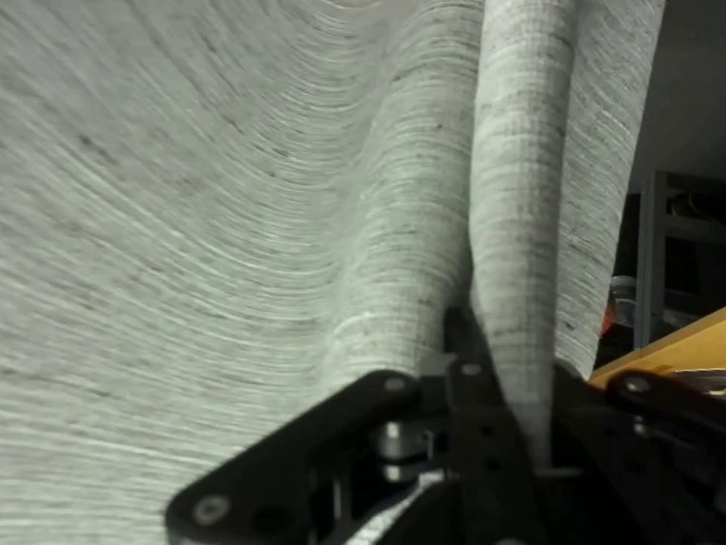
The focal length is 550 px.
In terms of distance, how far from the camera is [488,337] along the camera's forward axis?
132 millimetres

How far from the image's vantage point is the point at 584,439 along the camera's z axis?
0.095 meters

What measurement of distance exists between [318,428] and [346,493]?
0.016 metres

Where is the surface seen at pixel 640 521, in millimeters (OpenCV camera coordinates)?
(38, 34, 75)

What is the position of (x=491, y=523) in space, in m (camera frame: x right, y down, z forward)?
(0.017, 0.034, 0.074)

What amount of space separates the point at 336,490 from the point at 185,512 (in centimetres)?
2.9

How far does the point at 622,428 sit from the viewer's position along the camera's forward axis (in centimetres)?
9.8

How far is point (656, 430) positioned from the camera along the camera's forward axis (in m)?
0.111

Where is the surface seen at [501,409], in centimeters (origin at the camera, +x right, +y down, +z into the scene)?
(2.7, 2.6, 10.6)

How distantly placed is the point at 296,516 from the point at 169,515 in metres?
0.019

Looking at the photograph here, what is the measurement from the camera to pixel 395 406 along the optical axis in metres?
0.114

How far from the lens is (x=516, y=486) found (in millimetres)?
83

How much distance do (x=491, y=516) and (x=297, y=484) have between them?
0.108 ft

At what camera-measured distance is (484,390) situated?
0.391 feet

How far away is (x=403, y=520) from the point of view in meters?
0.087

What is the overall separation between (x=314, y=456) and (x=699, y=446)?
74 mm

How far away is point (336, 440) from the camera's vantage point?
0.335 feet

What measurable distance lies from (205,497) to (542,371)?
0.246ft
